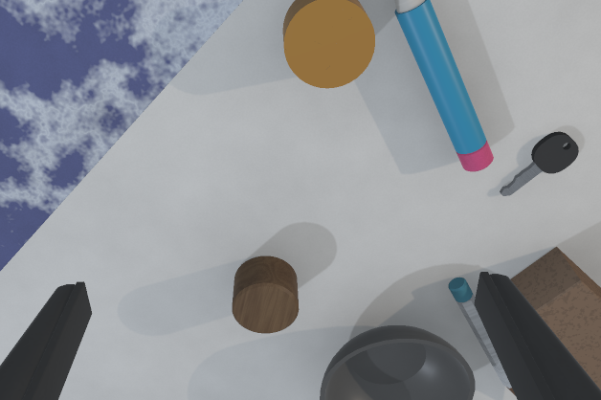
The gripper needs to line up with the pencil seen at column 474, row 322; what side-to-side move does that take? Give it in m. right by 0.116
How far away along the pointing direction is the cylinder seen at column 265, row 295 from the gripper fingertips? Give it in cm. 14.0
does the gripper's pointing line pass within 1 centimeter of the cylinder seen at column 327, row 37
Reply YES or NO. NO
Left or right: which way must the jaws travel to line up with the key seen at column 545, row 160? right
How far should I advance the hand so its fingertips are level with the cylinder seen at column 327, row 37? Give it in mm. 142
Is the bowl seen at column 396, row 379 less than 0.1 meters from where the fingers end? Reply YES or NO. NO
